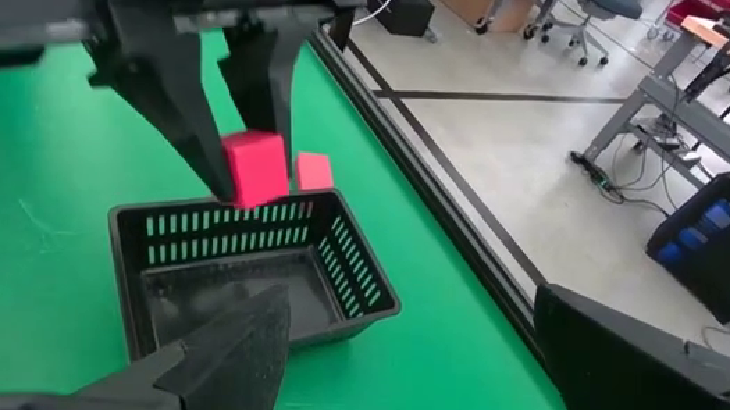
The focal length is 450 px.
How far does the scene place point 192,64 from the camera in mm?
175

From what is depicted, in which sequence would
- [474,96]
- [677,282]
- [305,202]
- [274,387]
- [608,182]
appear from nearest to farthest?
[274,387]
[305,202]
[677,282]
[608,182]
[474,96]

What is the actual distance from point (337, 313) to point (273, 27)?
19.6cm

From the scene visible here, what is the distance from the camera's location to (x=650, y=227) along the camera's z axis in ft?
7.318

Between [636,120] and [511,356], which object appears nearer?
[511,356]

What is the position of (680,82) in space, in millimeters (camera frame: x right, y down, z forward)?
(1682, -652, 2392)

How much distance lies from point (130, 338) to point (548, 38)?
4.142m

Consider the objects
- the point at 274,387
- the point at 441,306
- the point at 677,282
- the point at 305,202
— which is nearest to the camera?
the point at 274,387

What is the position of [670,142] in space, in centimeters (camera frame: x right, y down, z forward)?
(164.6, -33.6, 240.3)

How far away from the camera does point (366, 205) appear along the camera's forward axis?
0.409 metres

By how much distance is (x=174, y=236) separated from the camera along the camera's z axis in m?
0.286

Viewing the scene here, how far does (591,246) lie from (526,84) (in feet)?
4.633

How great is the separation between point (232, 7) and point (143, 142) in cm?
22.9

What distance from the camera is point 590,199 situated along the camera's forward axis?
2215 millimetres

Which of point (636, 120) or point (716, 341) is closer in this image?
point (716, 341)

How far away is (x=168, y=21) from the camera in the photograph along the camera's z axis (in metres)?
0.167

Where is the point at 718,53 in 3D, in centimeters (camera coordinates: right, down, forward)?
(162.9, -69.9, 207.2)

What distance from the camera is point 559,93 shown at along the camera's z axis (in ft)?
10.013

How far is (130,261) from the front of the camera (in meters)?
0.269

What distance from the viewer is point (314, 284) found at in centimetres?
33.1

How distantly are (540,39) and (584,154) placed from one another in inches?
66.64

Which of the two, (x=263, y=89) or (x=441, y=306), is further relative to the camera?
(x=441, y=306)

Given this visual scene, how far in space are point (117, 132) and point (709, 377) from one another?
0.409m
